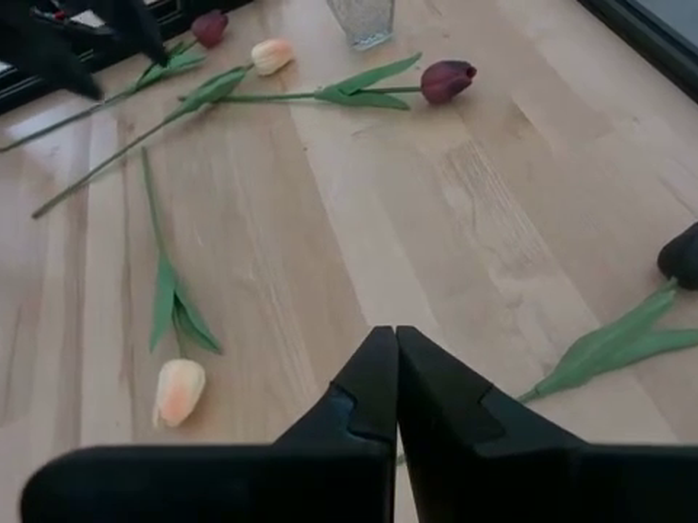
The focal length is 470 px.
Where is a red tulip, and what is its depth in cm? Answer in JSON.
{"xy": [447, 77], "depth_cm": 40.7}
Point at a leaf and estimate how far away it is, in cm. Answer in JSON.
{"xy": [660, 342], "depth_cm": 28.0}
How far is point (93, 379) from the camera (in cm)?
37.8
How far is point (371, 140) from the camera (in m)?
0.43
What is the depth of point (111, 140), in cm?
54.2
